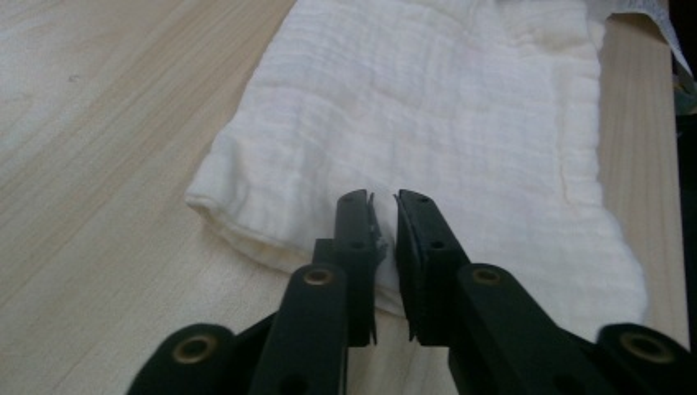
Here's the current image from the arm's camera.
Query: Is pixel x=207, y=33 more remote from the camera than pixel x=395, y=242?
Result: yes
Query: What's the distance from my viewpoint to pixel x=247, y=343 (inches)?
Result: 2.4 in
Query: What is the direct line distance between pixel x=441, y=175 and pixel x=247, y=343 (inches)?
Result: 3.1 in
Query: I want the one farther from the camera, pixel x=375, y=45 or pixel x=543, y=216.
Result: pixel x=375, y=45
Query: Estimate how far from the lens pixel x=441, y=175 is. In inches, please.
Result: 4.5 in
